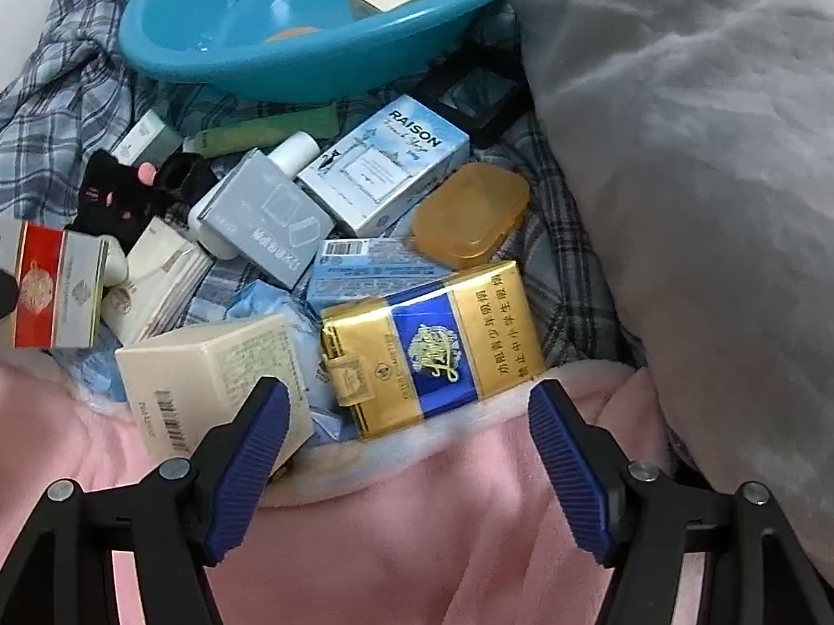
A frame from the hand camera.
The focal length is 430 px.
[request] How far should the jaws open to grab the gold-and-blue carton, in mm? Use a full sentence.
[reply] The real-world width of the gold-and-blue carton is close to 52 mm.
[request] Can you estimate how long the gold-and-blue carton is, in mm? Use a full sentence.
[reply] Physically, the gold-and-blue carton is about 87 mm in length.
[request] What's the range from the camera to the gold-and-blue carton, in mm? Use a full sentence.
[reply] The range from the camera to the gold-and-blue carton is 166 mm.
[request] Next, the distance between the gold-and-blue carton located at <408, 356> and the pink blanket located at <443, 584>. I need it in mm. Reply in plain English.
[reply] Straight-line distance, the gold-and-blue carton located at <408, 356> to the pink blanket located at <443, 584>: 98 mm.
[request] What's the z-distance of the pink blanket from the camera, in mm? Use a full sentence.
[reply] Looking through the camera, the pink blanket is about 138 mm away.
